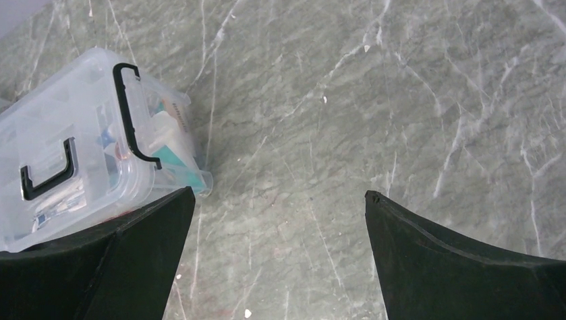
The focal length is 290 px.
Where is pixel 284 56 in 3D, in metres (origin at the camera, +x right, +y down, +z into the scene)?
(0.002, -0.130, 0.367)

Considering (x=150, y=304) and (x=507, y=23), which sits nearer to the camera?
(x=150, y=304)

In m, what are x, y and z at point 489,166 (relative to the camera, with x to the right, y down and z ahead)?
(0.195, 0.006, 0.270)

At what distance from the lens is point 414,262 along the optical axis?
8.9cm

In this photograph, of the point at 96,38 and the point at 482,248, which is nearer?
the point at 482,248

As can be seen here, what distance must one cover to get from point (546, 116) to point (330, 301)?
27.2 centimetres

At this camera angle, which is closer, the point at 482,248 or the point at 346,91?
the point at 482,248

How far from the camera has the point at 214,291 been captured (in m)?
0.36

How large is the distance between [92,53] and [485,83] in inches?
15.55

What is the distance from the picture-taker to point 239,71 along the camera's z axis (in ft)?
1.28

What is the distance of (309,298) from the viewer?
316 mm

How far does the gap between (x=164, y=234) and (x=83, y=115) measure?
245 mm

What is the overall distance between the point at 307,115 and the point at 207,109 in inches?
5.68

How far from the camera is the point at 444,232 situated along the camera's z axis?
0.09 meters

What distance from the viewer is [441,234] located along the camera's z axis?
8.7 centimetres

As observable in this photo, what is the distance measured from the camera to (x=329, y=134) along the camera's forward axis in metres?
0.33

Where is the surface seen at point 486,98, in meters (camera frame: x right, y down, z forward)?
(0.198, -0.060, 0.279)

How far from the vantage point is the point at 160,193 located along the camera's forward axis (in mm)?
293

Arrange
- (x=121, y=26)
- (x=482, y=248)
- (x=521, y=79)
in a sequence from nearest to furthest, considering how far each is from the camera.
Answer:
(x=482, y=248)
(x=521, y=79)
(x=121, y=26)

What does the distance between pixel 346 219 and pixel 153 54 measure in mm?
379

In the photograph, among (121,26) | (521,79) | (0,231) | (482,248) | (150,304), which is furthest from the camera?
(121,26)

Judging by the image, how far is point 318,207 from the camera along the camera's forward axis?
0.33 metres

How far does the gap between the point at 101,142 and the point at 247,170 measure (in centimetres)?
15.7
